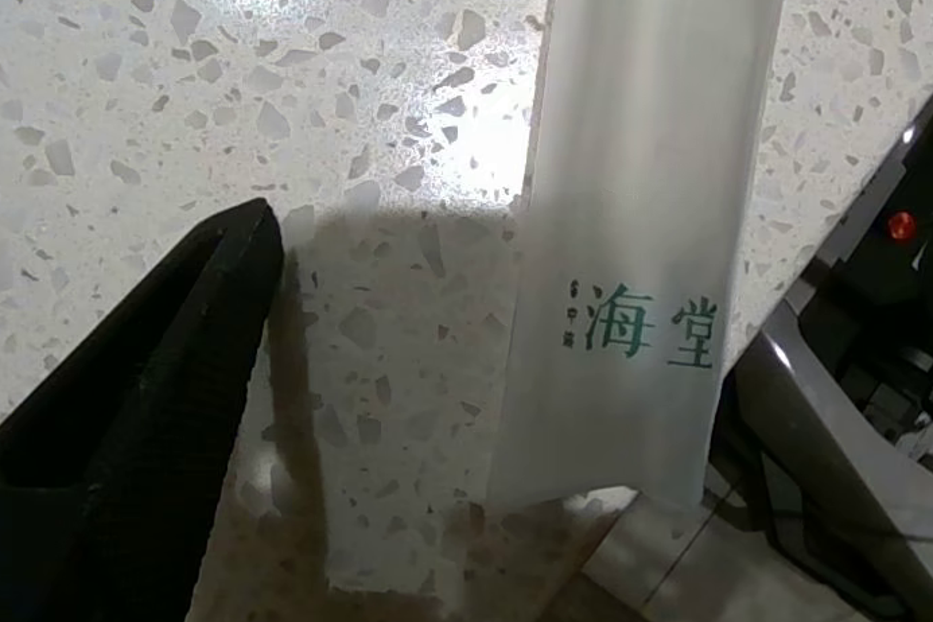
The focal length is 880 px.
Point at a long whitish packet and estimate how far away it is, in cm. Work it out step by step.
Location: (664, 124)
Opposite edges: (534, 126), (752, 162)
Size in pixels = √((752 - 534)² + (162 - 126)²) = 221 px
Physical size ≈ 3.0 cm
Depth = focal length × physical size / size in pixels = 880 × 3.0 / 221 = 11.9 cm
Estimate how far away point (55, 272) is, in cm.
12.7
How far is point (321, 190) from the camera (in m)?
0.130
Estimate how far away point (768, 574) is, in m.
1.011
